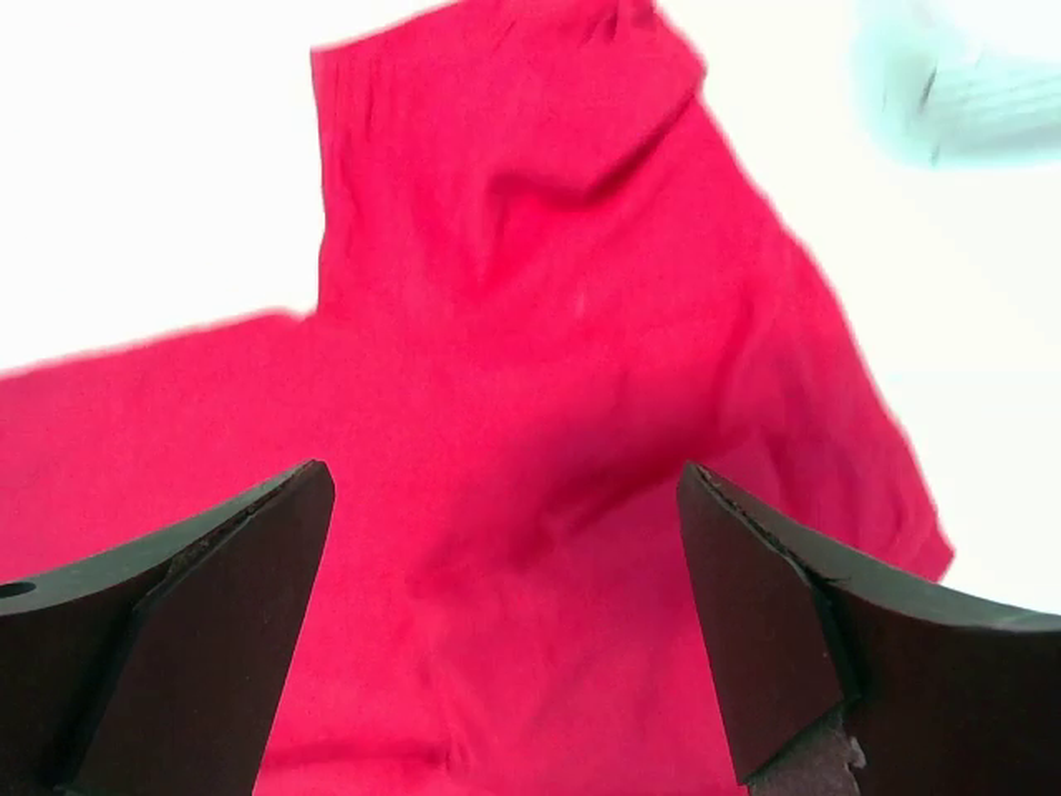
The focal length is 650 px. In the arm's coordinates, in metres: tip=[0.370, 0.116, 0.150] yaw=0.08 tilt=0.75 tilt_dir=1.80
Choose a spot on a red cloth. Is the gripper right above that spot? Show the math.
Red cloth: at (569, 305)
Spot straight below the gripper: (559, 400)
Gap right in the image ≈ 0.004 m
Gap up in the image ≈ 0.041 m
Image right, in the arm's axes = (cos(yaw), sin(yaw)) = (cos(0.08), sin(0.08)) = (0.997, 0.080)
Image up, in the arm's axes = (-sin(yaw), cos(yaw)) = (-0.080, 0.997)
Move = gap right × image right + gap up × image up = 0.004 × (0.997, 0.080) + 0.041 × (-0.080, 0.997) = (0.001, 0.041) m
Target = tip + move = (0.370, 0.116) + (0.001, 0.041) = (0.371, 0.157) m
Distance to move = √(0.001² + 0.041²) = 0.041 m
Lined up (within 0.02 m)? 0.041 ≥ 0.02, so no
